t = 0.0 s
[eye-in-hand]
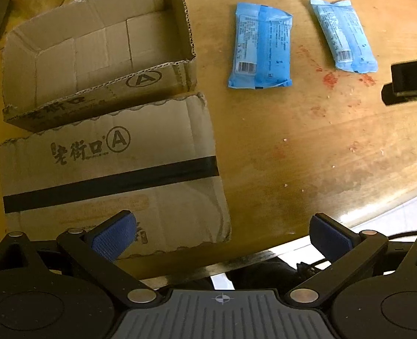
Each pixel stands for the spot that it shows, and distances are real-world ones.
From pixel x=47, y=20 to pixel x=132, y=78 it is 0.169 m.
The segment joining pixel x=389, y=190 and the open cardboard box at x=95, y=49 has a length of 0.453 m.
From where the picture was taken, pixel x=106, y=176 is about 0.234 m away.
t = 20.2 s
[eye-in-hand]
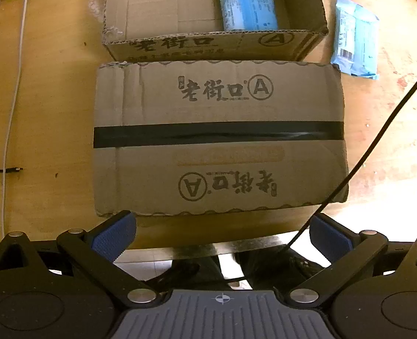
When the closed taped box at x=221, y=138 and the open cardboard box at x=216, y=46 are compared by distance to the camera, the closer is the closed taped box.
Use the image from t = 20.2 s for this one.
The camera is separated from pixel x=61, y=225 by 0.301 m.
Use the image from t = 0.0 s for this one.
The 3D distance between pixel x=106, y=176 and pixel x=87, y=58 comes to 0.194 m.
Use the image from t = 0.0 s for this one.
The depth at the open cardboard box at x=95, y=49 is 0.327 m.
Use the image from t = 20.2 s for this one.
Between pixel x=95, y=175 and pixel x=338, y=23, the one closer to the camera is pixel x=95, y=175.
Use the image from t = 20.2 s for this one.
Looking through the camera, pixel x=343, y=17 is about 0.314 m away.
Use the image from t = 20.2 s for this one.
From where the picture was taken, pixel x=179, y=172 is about 0.224 m away.
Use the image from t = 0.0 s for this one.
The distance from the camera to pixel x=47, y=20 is 0.271 m.
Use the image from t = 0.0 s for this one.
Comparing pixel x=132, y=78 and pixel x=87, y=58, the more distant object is pixel x=87, y=58.
